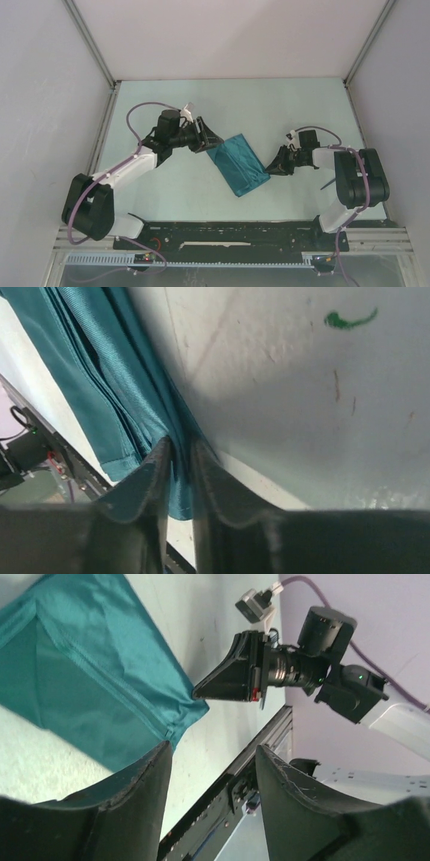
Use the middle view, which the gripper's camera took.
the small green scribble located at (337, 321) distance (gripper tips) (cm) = 9
